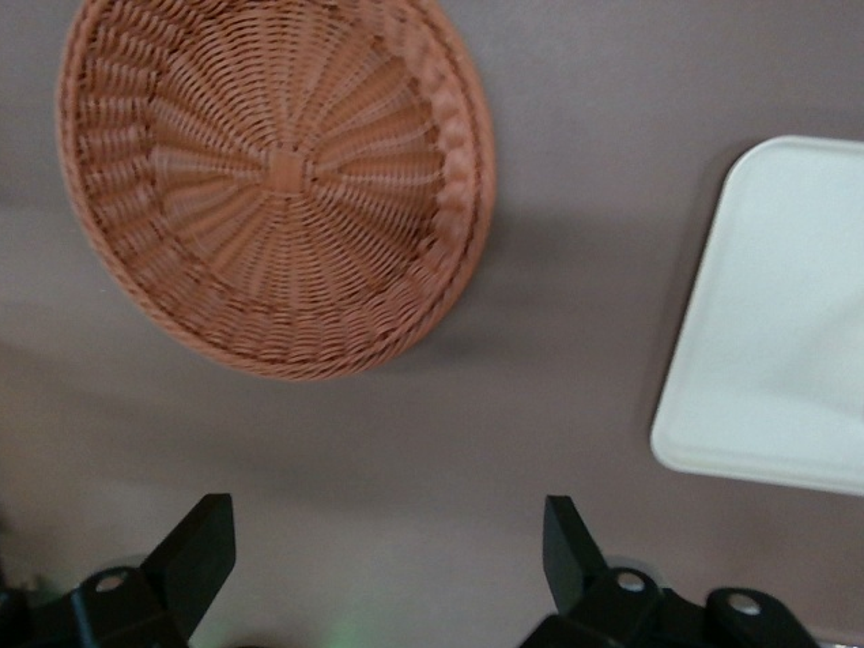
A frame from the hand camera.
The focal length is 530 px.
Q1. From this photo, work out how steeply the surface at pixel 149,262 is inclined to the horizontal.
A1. about 57°

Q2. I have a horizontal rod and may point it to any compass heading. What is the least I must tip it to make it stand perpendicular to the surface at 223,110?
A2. about 86°

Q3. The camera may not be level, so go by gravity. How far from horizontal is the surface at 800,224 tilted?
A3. about 0°

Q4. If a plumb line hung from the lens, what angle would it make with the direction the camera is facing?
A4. about 22°

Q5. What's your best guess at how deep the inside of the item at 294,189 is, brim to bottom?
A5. about 5.0 cm

